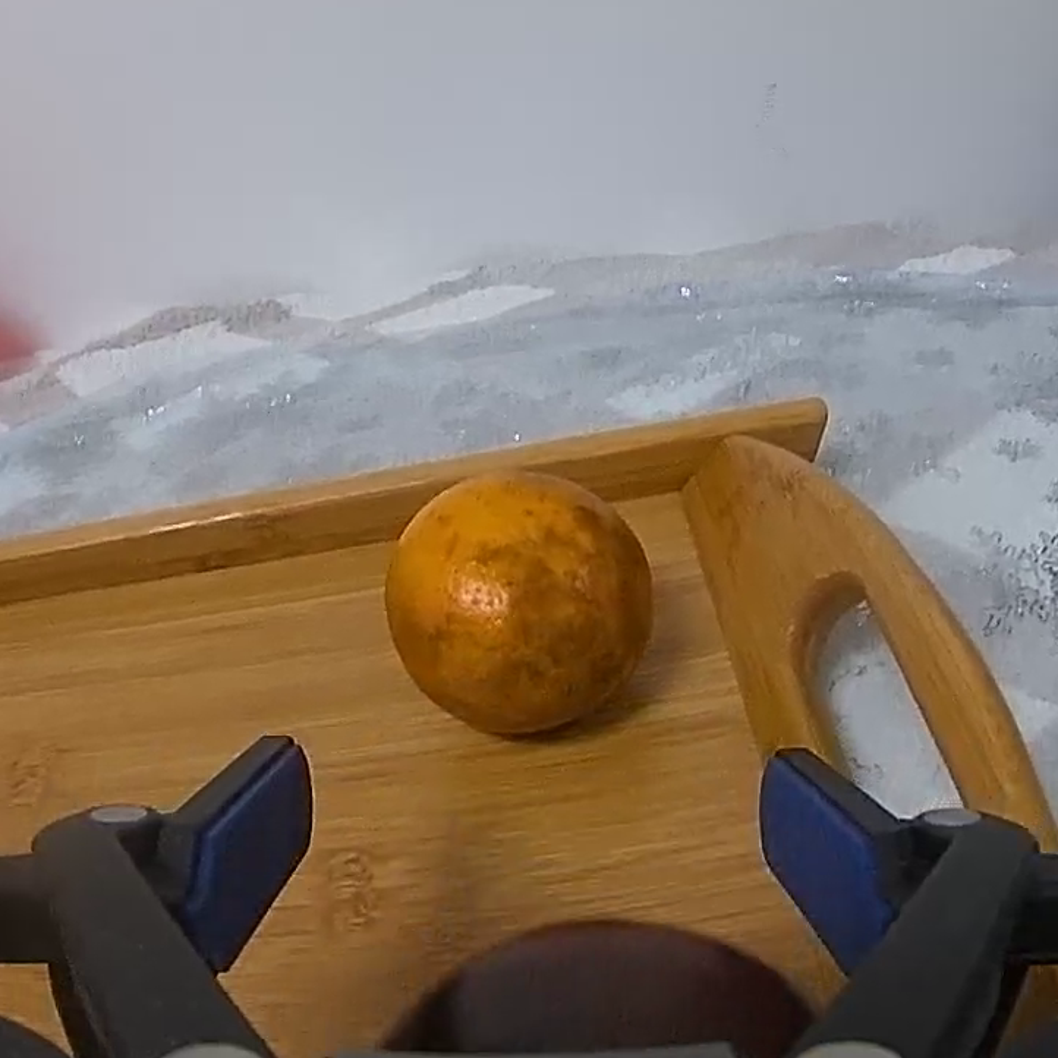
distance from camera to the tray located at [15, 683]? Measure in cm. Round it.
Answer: 27 centimeters
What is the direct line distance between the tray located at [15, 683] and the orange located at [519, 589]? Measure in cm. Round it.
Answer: 16 centimeters
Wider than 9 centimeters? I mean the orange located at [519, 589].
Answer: Nope
